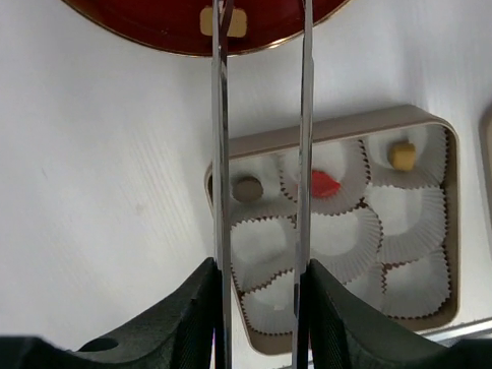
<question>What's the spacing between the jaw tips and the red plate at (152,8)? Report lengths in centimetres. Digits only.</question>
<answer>23.5</answer>
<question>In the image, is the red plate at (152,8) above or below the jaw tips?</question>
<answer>above</answer>
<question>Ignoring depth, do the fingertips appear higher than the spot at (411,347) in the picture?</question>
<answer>yes</answer>
